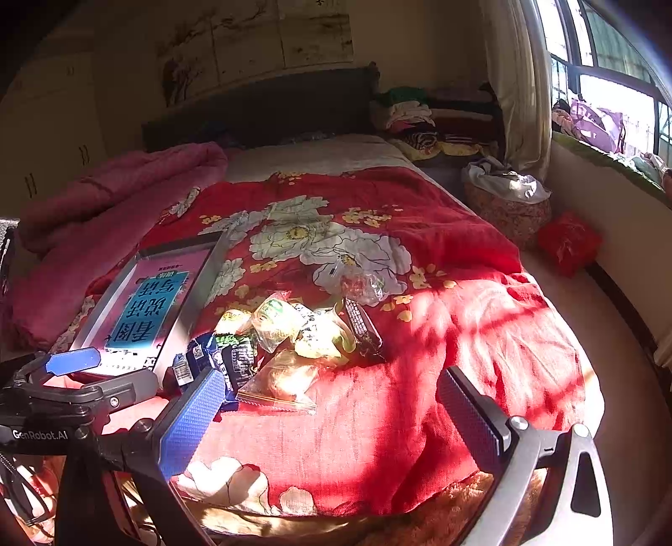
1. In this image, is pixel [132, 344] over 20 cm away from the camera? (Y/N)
Y
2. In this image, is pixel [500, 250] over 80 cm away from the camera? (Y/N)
N
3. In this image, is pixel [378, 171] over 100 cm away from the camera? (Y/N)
N
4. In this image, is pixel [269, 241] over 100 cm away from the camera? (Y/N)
N
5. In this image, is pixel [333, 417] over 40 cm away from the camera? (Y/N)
N
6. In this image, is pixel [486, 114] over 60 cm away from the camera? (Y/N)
Y
